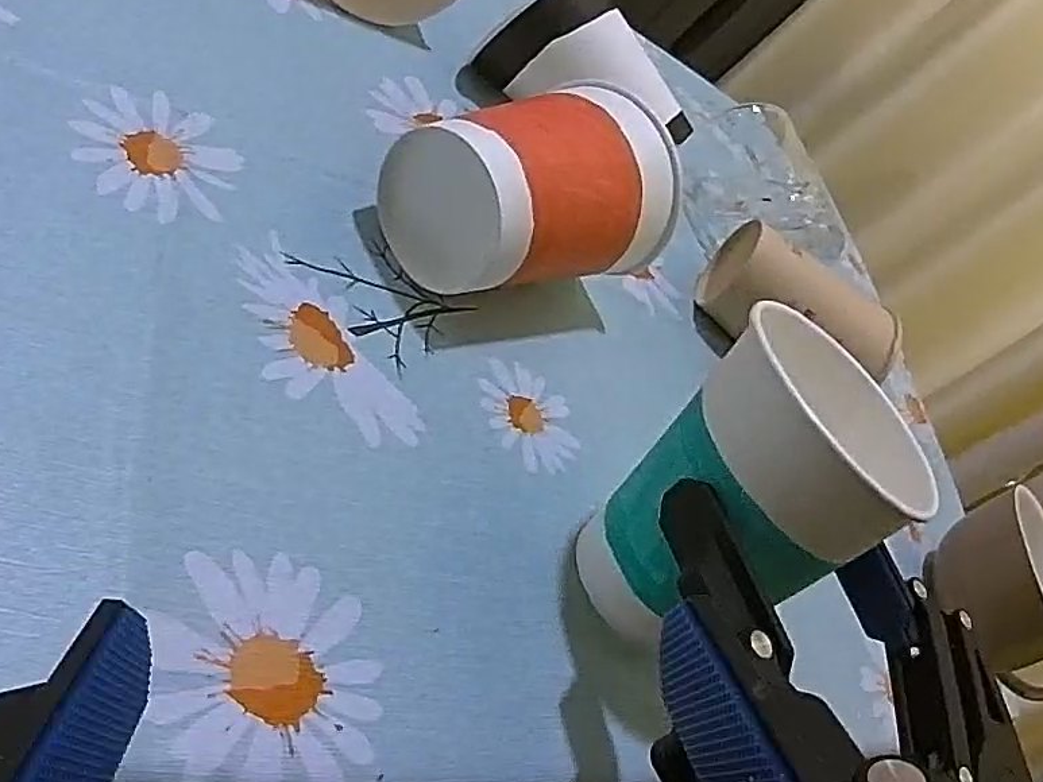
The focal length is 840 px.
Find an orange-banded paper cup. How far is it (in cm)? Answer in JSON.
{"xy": [552, 186], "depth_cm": 24.7}
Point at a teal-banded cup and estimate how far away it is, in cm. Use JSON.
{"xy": [814, 465], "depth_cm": 17.7}
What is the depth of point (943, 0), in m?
0.988
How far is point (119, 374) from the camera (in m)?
0.194
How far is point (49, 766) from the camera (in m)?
0.080
